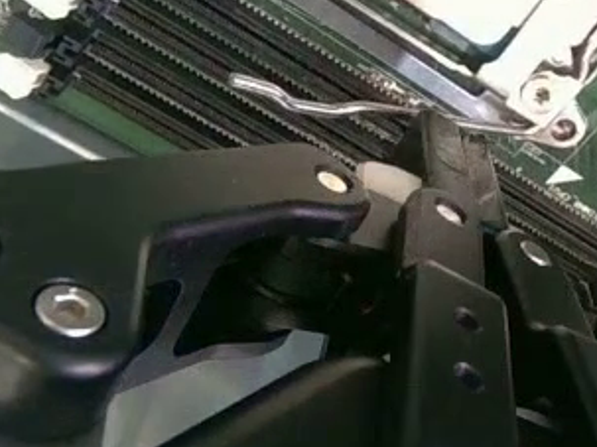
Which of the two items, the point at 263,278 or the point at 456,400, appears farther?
the point at 263,278

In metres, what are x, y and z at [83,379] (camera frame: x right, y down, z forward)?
(-0.018, 0.013, 0.070)

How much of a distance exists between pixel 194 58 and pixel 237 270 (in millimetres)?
77

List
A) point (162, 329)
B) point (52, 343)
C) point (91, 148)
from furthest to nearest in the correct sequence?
point (91, 148), point (162, 329), point (52, 343)

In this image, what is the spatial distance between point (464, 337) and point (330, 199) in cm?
3.0

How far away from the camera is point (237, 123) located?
0.181 metres

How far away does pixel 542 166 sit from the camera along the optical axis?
0.180 meters

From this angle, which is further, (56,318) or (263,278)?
(263,278)

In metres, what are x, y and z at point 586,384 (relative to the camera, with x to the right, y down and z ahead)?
(0.034, 0.019, 0.089)

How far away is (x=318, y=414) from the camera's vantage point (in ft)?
0.259

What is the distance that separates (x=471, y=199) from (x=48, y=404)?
8.1 centimetres

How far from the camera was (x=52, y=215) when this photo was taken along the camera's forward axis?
8.3 cm

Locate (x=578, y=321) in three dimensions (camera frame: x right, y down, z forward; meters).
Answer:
(0.040, 0.014, 0.107)

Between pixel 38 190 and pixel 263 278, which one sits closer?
pixel 38 190

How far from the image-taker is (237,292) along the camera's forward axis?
0.110 metres

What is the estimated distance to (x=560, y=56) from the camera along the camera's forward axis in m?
0.159

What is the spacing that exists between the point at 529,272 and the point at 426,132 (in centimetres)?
4.0

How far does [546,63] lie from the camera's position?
0.161m

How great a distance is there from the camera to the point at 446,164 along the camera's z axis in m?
0.138

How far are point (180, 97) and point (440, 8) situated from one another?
6.2cm

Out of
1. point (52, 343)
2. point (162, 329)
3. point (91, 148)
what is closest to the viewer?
point (52, 343)

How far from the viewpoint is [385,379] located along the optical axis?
8.5 cm
